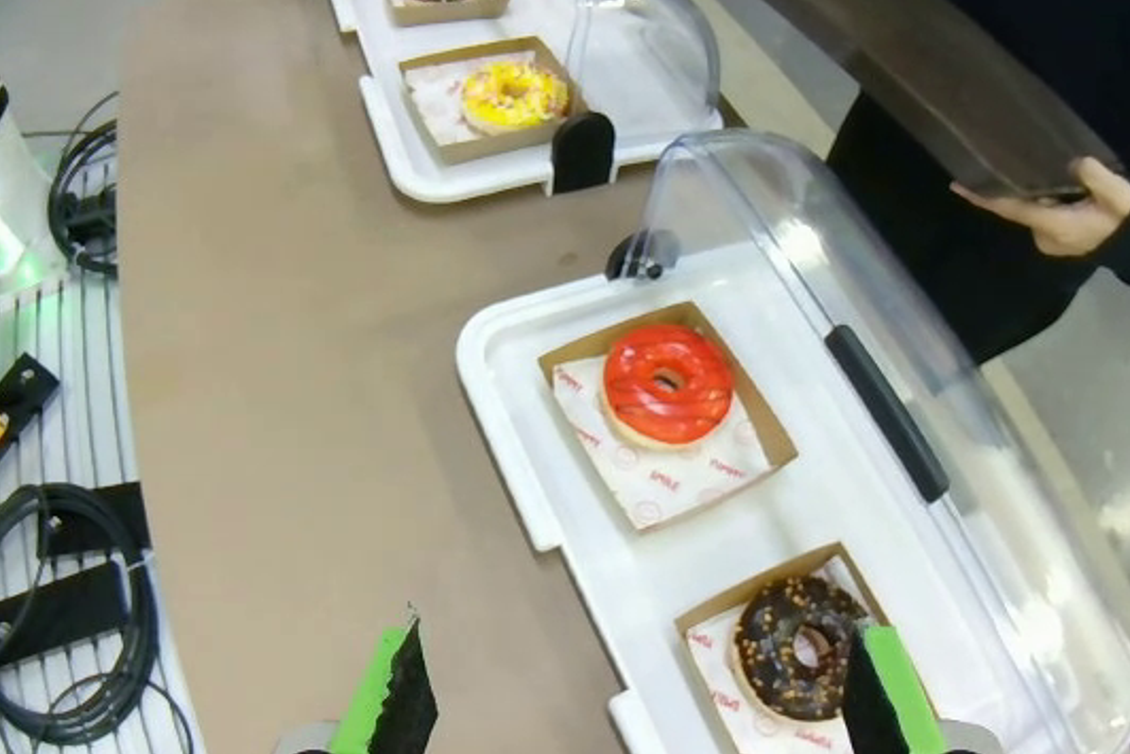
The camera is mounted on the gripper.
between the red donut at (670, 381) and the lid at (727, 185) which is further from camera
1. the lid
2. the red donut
2
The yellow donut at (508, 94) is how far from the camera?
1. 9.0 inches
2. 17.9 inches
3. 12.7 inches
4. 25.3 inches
4
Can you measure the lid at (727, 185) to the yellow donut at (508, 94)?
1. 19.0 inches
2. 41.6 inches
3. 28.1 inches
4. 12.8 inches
4
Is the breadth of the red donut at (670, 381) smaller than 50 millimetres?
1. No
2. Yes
1
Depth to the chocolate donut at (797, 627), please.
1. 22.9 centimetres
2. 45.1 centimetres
2
